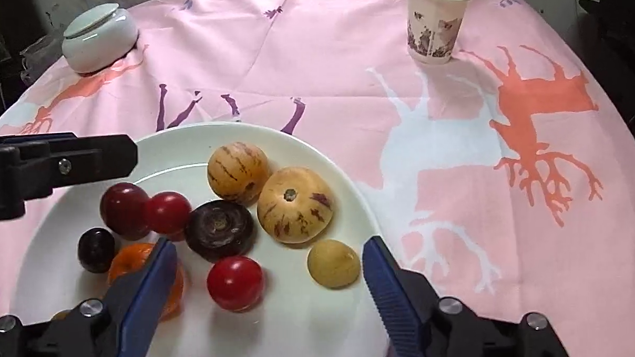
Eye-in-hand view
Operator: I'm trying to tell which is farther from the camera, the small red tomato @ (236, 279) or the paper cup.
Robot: paper cup
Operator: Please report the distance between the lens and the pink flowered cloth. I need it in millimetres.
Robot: 195
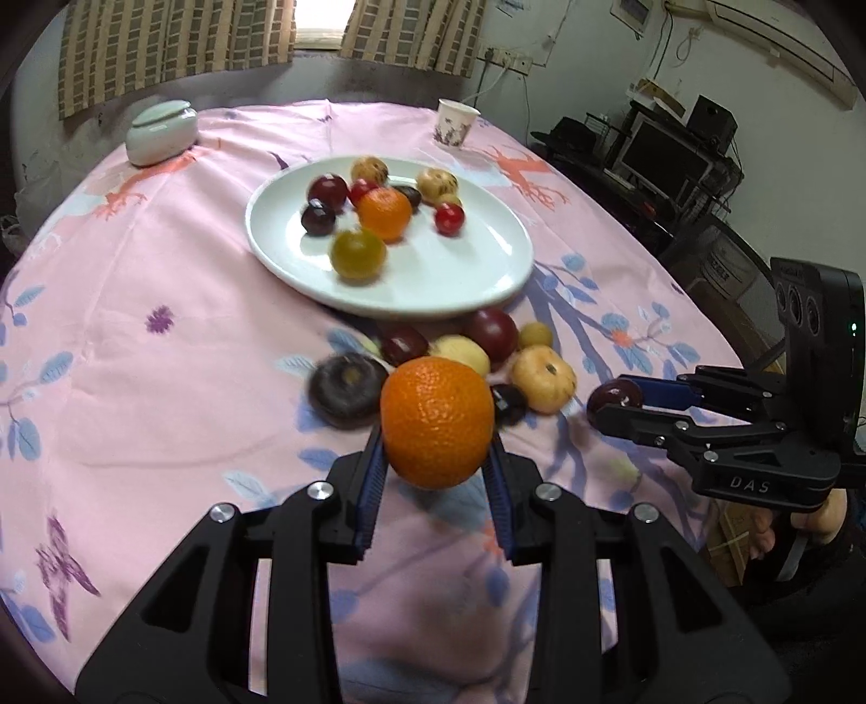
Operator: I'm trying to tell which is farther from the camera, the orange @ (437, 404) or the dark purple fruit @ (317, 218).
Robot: dark purple fruit
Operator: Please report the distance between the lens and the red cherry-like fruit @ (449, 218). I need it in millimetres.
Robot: 294
